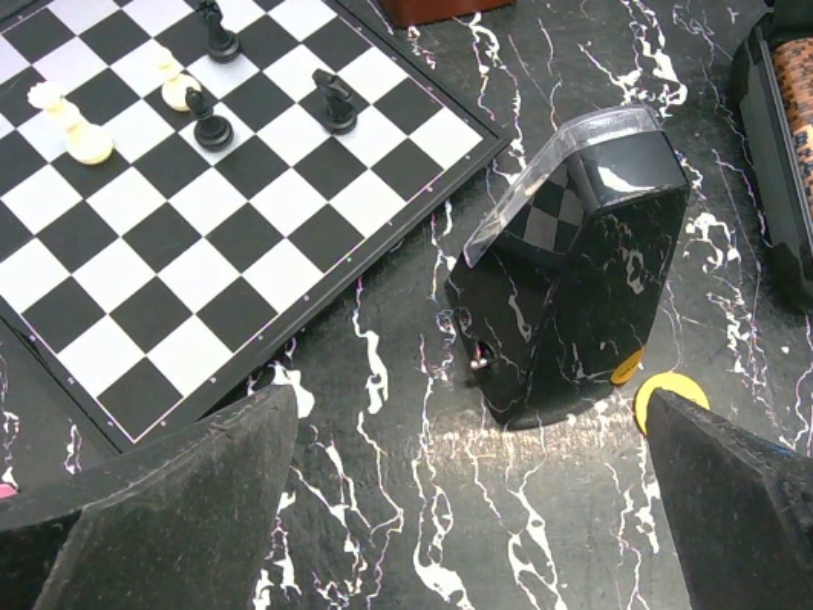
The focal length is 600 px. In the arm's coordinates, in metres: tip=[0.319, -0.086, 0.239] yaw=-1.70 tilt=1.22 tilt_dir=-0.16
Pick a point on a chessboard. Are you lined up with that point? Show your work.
Chessboard: at (161, 267)
Where the gripper would land, going straight down: (441, 486)
Offset right in the image ≈ -0.174 m
Offset up in the image ≈ 0.124 m
Image right, in the arm's axes = (cos(yaw), sin(yaw)) = (cos(-1.70), sin(-1.70)) = (-0.129, -0.992)
Image up, in the arm's axes = (-sin(yaw), cos(yaw)) = (0.992, -0.129)
Move = offset right × image right + offset up × image up = -0.174 × (-0.129, -0.992) + 0.124 × (0.992, -0.129) = (0.145, 0.157) m
Goal = tip + move = (0.319, -0.086) + (0.145, 0.157) = (0.464, 0.071) m
Length of the move = √(0.145² + 0.157²) = 0.214 m
Lined up (within 0.02 m)? 0.214 ≥ 0.02, so no
